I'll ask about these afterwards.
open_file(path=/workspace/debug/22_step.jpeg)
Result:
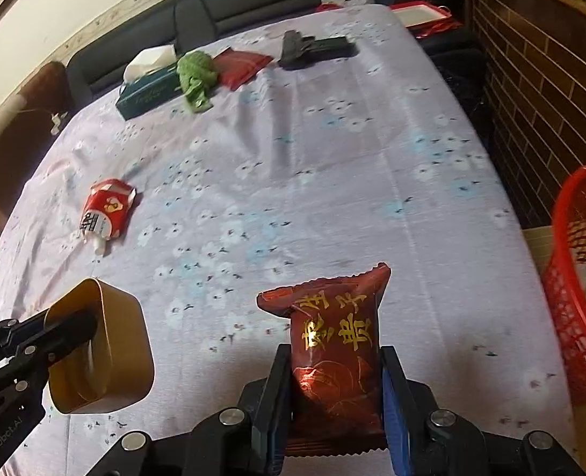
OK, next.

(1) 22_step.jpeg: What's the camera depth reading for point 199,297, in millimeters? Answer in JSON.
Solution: {"value_mm": 269}
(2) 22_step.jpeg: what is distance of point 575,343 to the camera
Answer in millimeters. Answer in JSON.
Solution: {"value_mm": 151}
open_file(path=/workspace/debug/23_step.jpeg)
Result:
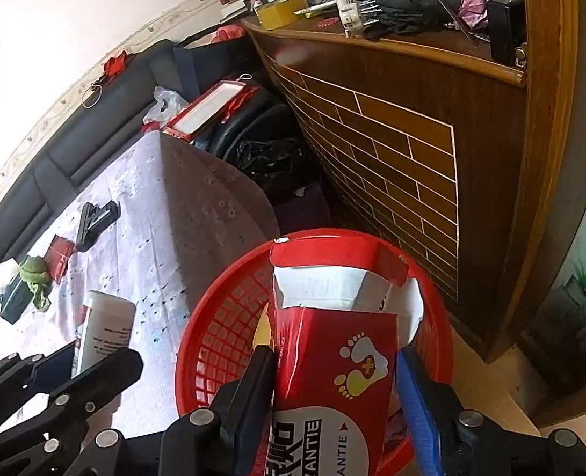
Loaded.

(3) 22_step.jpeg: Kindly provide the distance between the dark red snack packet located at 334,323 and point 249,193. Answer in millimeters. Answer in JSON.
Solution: {"value_mm": 240}
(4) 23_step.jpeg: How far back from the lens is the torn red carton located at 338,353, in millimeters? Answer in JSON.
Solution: {"value_mm": 90}
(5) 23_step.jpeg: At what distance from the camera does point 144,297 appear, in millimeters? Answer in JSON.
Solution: {"value_mm": 364}
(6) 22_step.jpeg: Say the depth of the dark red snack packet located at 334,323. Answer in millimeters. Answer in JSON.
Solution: {"value_mm": 99}
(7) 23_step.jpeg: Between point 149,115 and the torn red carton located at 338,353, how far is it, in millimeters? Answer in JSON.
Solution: {"value_mm": 1494}
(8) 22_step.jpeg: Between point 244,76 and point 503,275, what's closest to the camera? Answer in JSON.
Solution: {"value": "point 503,275"}
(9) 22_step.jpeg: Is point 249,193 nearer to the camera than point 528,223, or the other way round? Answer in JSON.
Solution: {"value": "point 249,193"}
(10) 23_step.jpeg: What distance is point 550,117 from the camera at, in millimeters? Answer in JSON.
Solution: {"value_mm": 212}
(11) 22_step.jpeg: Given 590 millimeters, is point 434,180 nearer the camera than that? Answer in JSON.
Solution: {"value": true}
